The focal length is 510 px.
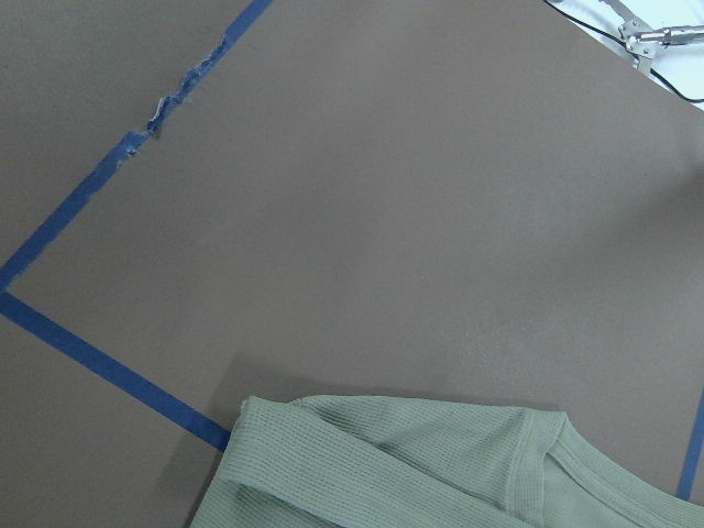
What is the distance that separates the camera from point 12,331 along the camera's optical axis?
247 millimetres

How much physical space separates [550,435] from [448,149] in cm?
19.1

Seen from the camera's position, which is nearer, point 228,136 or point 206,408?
point 206,408

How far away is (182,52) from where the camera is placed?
31.4 centimetres

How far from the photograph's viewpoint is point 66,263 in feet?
0.86

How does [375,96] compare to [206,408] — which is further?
[375,96]

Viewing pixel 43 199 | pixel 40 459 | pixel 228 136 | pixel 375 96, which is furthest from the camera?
pixel 375 96

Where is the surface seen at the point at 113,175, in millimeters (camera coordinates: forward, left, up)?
(281, 131, 50)

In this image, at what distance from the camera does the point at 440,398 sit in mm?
294

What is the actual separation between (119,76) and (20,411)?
19.0 centimetres

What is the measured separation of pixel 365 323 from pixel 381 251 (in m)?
0.05

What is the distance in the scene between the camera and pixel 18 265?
0.26 m

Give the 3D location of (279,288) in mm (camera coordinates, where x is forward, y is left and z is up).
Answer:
(287, 41, -12)

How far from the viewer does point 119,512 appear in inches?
9.38

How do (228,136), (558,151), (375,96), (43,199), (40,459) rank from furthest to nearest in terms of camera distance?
(558,151) > (375,96) > (228,136) > (43,199) > (40,459)

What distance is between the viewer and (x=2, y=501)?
0.748 ft

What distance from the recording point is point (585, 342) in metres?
0.33

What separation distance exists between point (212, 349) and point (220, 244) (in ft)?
0.19

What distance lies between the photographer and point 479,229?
33.2 centimetres

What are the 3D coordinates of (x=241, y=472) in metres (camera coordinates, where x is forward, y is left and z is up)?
(0.250, 0.054, -0.100)

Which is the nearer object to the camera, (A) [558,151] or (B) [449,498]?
(B) [449,498]

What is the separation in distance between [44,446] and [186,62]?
22.6 cm

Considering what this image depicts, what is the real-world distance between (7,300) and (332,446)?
0.583 ft
